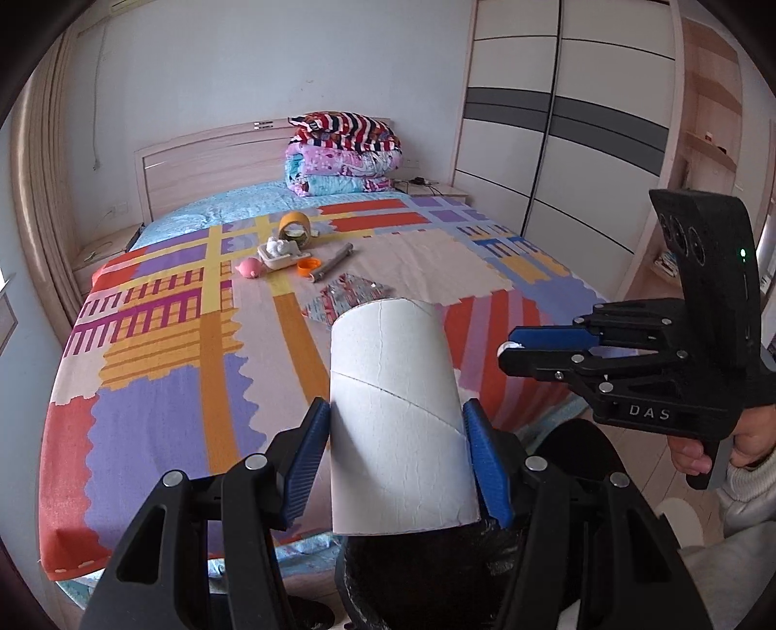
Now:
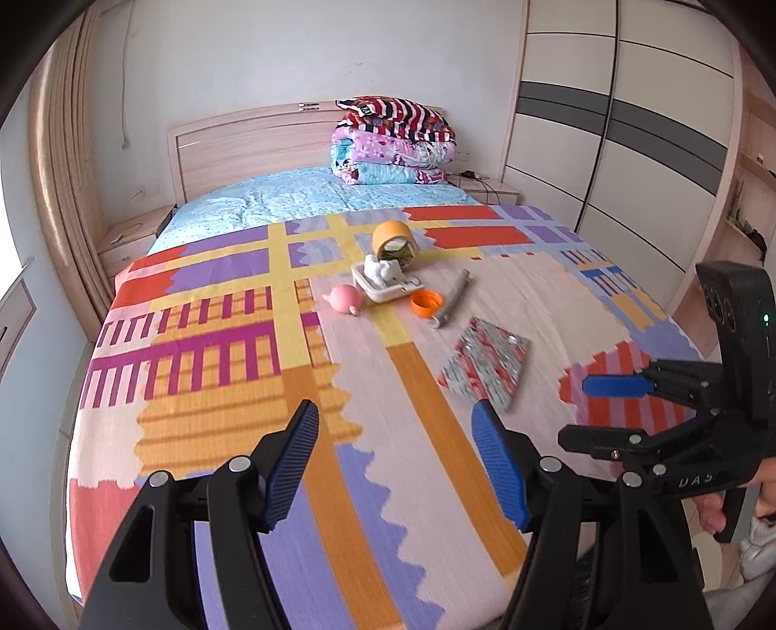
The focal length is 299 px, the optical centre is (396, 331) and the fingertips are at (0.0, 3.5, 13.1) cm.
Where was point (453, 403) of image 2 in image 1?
[310, 326]
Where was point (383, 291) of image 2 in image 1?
[275, 259]
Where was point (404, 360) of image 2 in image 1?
[283, 303]
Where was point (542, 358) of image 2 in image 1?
[400, 299]
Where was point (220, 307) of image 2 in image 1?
[168, 283]
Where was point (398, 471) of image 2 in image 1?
[261, 369]
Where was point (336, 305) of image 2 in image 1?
[243, 272]
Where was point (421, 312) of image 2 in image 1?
[302, 273]
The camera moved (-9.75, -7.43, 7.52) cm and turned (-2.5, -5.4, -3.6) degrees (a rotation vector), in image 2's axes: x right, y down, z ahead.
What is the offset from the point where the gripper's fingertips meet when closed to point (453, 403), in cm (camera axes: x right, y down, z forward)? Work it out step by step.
In image 1: (310, 326)
Lens distortion: small
Corrected for the turn = (310, 326) rotated by (2.5, 5.4, 3.6) degrees = (341, 309)
Parallax in x = 341 - 453 = -112 px
Pixels from centre = 341 - 396 = -55 px
Depth = (focal length * move right - pixels from centre * move ahead) / parallax = (299 * (-9.75) - (-55) * 7.52) / (-112) = (-2915.25 - (-413.6)) / (-112) = -2501.65 / (-112) = 22.3 cm
Right of the camera ~ 4.4 cm
Down from the camera ~ 5.6 cm
From the fingertips = (right, down, depth) - fingertips = (4.4, 5.6, 22.3) - (0.0, 3.5, 13.1) = (4.4, 2.1, 9.2) cm
If I closed now, would that point be between the fingertips? no
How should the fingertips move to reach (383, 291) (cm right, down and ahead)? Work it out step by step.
In image 1: (275, 259)
Lens distortion: too large to triangulate
Estimated depth ~ 27.1 cm
Right of the camera = (x - centre x) * depth / focal length = (383 - 396) * 27.1 / 299 = -1.2 cm
Down from the camera = (y - centre y) * depth / focal length = (291 - 331) * 27.1 / 299 = -3.6 cm
From the fingertips = (right, down, depth) - fingertips = (-1.2, -3.6, 27.1) - (0.0, 3.5, 13.1) = (-1.2, -7.1, 14.0) cm
If I closed now, would that point be between the fingertips? no
